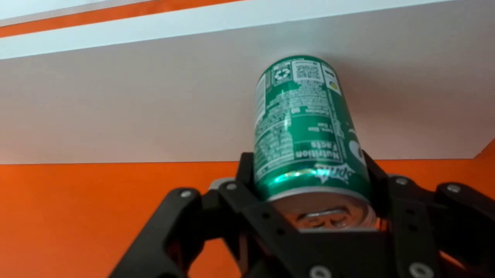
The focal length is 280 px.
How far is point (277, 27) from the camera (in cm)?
17.0
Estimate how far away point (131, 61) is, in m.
0.21
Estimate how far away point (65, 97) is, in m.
0.26
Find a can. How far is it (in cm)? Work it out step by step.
Pixel: (309, 123)
Endpoints: (253, 154), (357, 138)
Apparent size = √((357 - 253)² + (154 - 138)²) = 105 px
True size ≈ 5.2 cm
Depth = focal length × true size / apparent size = 280 × 5.2 / 105 = 13.9 cm
